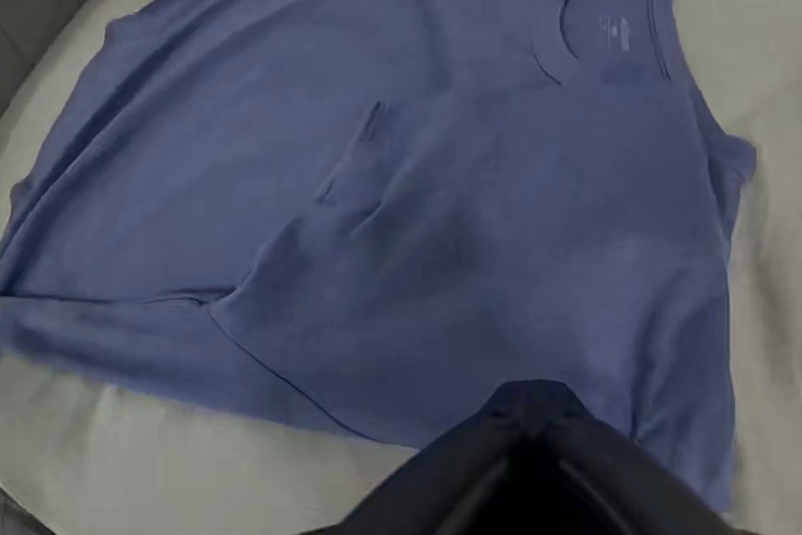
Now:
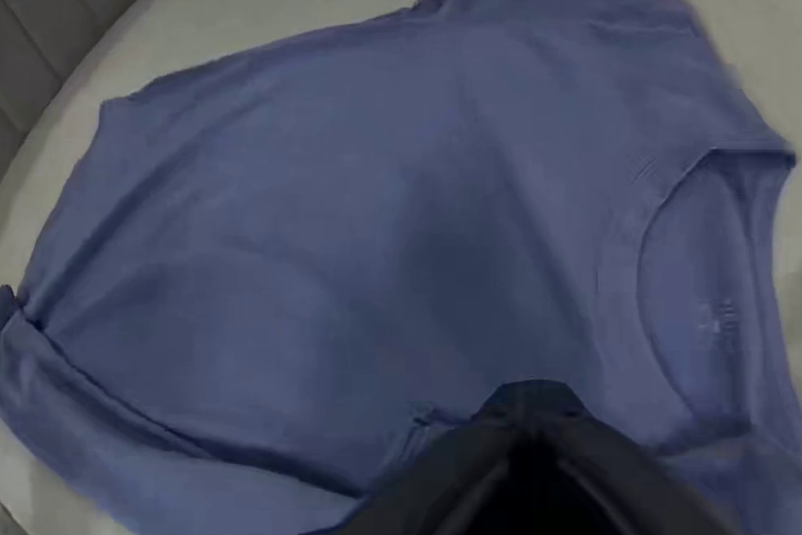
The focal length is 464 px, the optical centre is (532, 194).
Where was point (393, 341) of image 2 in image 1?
[361, 205]
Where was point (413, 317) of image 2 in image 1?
[379, 183]
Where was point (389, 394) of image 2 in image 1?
[357, 252]
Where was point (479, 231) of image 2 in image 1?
[440, 106]
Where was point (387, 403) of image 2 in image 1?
[354, 260]
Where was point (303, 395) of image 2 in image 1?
[274, 266]
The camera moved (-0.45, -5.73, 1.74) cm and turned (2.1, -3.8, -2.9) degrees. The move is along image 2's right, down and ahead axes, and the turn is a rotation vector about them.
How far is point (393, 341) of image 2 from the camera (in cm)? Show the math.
Same point in image 1: (361, 205)
Lens distortion: too large to triangulate
Depth by eye: about 19.8 cm
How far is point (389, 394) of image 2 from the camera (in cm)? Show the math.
Same point in image 1: (357, 252)
Lens distortion: too large to triangulate
Depth by eye: about 18.4 cm
